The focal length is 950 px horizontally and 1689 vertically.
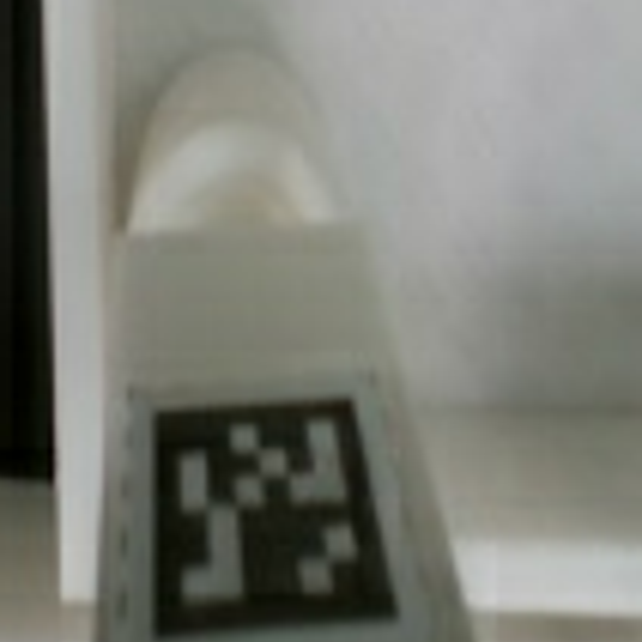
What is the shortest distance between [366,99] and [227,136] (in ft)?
0.098

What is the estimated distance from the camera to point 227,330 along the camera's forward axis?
0.091 m

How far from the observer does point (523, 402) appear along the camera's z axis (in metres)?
0.166

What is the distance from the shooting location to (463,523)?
0.144 m

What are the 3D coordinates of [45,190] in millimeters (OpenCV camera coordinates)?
(-45, -12, 153)

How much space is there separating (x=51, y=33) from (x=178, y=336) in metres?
0.041

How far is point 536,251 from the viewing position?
0.527 ft

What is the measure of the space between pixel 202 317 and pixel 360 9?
2.60 inches

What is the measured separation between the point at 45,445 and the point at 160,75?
0.142ft

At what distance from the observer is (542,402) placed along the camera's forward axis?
0.166 metres

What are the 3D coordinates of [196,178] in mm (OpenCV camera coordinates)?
(-17, -11, 129)

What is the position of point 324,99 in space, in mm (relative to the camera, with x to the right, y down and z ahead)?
(0, -20, 152)

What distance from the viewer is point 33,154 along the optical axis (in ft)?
0.496

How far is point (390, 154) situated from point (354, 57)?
1.1 centimetres

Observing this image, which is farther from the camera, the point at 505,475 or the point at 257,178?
the point at 505,475

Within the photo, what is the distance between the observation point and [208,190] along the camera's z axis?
12.8cm

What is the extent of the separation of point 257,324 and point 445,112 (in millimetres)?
70

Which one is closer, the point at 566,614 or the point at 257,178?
the point at 257,178

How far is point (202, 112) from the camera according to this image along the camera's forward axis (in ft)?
0.446

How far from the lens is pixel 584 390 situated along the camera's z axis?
16.6cm
